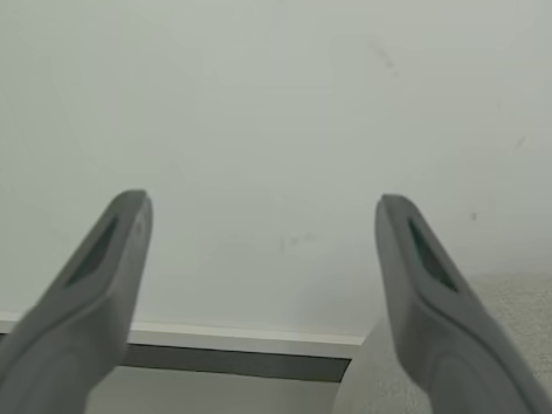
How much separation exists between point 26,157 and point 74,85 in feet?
0.323

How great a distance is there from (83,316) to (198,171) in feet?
1.679

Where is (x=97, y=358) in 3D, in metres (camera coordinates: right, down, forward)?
(-0.027, 0.023, 0.090)

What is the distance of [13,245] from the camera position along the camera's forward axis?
25.20 inches

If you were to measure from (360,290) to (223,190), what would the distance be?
7.90 inches

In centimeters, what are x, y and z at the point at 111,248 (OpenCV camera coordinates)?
(-2.7, 0.7, 9.6)

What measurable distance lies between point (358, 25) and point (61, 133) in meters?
0.313

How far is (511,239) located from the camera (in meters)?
0.635

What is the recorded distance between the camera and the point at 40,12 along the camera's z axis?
506mm

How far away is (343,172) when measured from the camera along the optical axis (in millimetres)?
592

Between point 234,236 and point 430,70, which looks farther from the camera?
point 234,236

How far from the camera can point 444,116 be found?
22.02 inches

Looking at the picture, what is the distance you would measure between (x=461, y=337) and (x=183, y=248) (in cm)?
57.9

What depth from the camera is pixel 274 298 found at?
2.229 ft

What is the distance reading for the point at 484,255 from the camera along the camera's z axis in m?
0.645

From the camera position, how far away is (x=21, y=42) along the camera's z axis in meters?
0.521

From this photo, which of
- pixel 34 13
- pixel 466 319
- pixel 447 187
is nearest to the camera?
pixel 466 319

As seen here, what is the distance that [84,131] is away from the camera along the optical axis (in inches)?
22.36

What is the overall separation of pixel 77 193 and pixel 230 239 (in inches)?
6.71

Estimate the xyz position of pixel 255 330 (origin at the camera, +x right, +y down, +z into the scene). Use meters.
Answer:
(-0.025, 0.145, 0.704)

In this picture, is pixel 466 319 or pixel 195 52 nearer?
pixel 466 319

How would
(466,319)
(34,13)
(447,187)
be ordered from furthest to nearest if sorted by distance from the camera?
(447,187) → (34,13) → (466,319)
